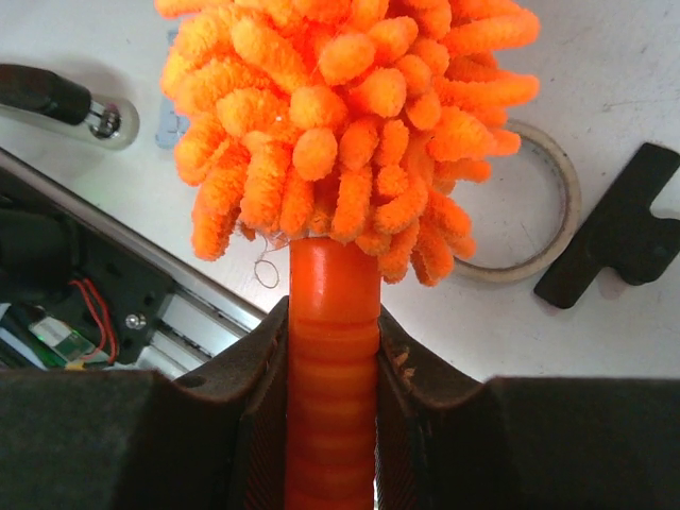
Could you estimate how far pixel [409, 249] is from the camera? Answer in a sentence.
The range from the camera to pixel [409, 249] is 4.1 inches.
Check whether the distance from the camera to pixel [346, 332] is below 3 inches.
no
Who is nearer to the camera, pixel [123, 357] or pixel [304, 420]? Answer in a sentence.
Of pixel [123, 357] and pixel [304, 420], nearest the camera position is pixel [304, 420].
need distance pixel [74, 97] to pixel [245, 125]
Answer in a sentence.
The straight-line distance between pixel [74, 97] and pixel [245, 125] is 9.4 inches.
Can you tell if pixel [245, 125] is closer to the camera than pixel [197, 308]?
yes
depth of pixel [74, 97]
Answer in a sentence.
Pixel [74, 97] appears at a camera distance of 10.4 inches.
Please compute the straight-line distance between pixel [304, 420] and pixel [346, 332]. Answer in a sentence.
Between pixel [304, 420] and pixel [346, 332], the distance is 1.0 inches.
